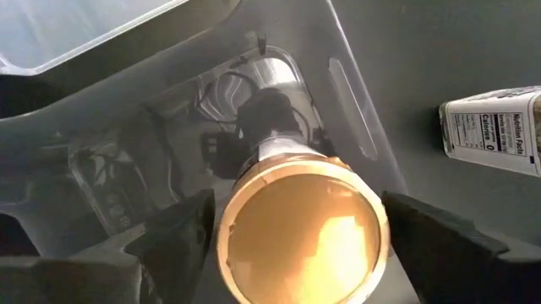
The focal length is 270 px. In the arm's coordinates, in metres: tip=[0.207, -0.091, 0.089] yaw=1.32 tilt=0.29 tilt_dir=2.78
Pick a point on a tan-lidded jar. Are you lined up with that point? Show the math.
Tan-lidded jar: pixel (297, 228)
Where the gripper would land: (300, 199)
Offset right in the image ≈ -0.004 m
Offset up in the image ≈ -0.002 m
Image right, in the arm's axes = (cos(yaw), sin(yaw)) = (cos(1.32), sin(1.32)) = (0.248, 0.969)
Image up, in the arm's axes = (-sin(yaw), cos(yaw)) = (-0.969, 0.248)
Move = offset right · image right + offset up · image up = -0.004 · (0.248, 0.969) + (-0.002) · (-0.969, 0.248) = (0.001, -0.004) m
Goal = tip + move = (0.207, -0.091) + (0.001, -0.004) = (0.208, -0.095) m
Distance to move = √(0.001² + (-0.004)²) = 0.004 m
Lined up (within 0.02 m)? 0.004 < 0.02, so yes
